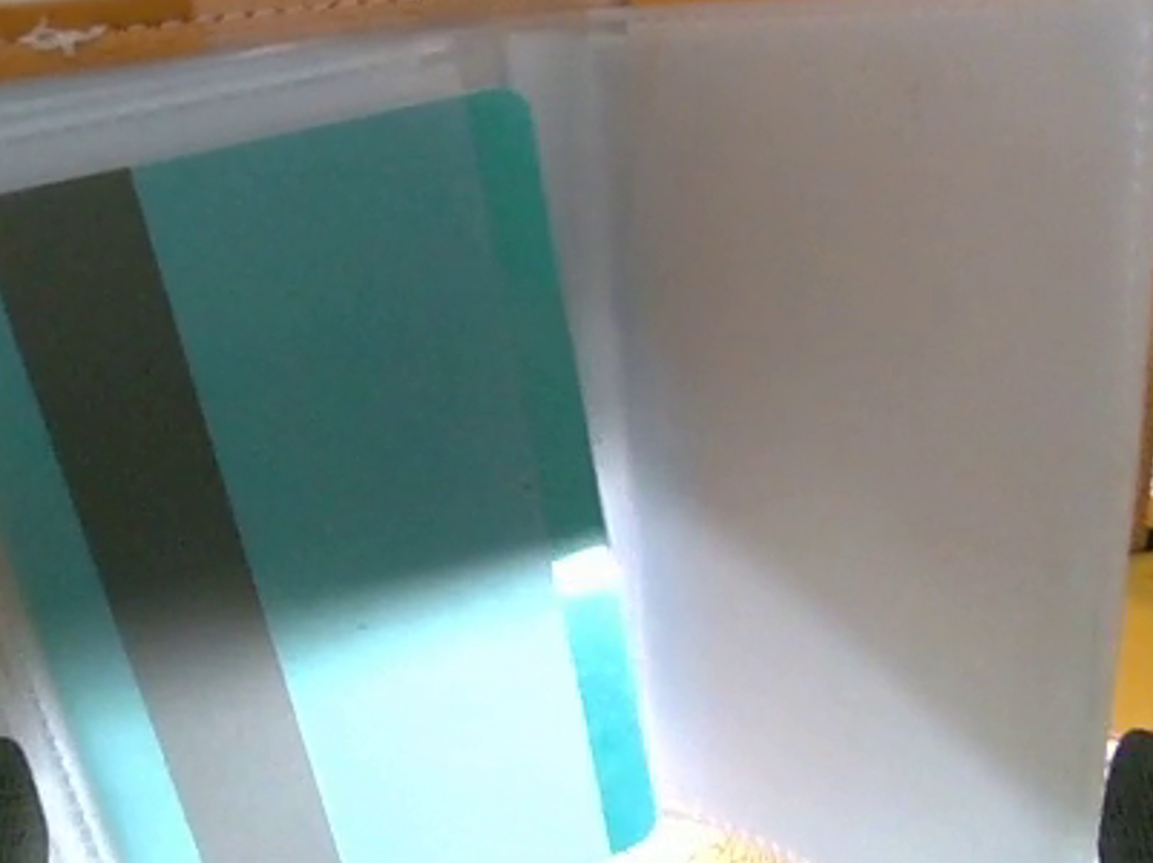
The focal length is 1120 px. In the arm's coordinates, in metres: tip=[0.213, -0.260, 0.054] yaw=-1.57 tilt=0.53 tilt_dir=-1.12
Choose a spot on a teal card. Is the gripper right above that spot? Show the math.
Teal card: at (343, 553)
Where the gripper would land: (468, 677)
Offset right in the picture ≈ -0.012 m
Offset up in the picture ≈ 0.016 m
Picture right, in the arm's axes = (cos(yaw), sin(yaw)) = (cos(-1.57), sin(-1.57)) = (0.001, -1.000)
Picture up, in the arm's axes = (-sin(yaw), cos(yaw)) = (1.000, 0.001)
Move = offset right · picture right + offset up · picture up = -0.012 · (0.001, -1.000) + 0.016 · (1.000, 0.001) = (0.016, 0.012) m
New position = tip + move = (0.213, -0.260) + (0.016, 0.012) = (0.229, -0.248) m
Distance to move = √(0.016² + 0.012²) = 0.02000 m
Lined up (within 0.02 m)? 0.02000 ≥ 0.02, so no
